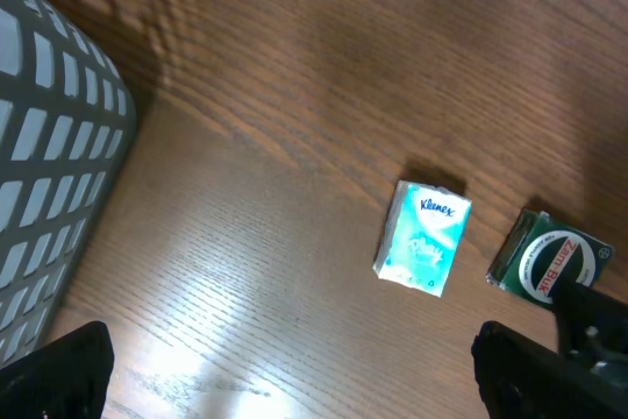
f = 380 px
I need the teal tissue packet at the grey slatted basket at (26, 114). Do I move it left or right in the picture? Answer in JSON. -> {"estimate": "left"}
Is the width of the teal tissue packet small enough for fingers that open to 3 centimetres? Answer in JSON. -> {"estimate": false}
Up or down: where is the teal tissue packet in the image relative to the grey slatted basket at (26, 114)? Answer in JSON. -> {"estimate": "down"}
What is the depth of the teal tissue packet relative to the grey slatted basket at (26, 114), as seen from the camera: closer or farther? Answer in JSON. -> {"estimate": "farther"}
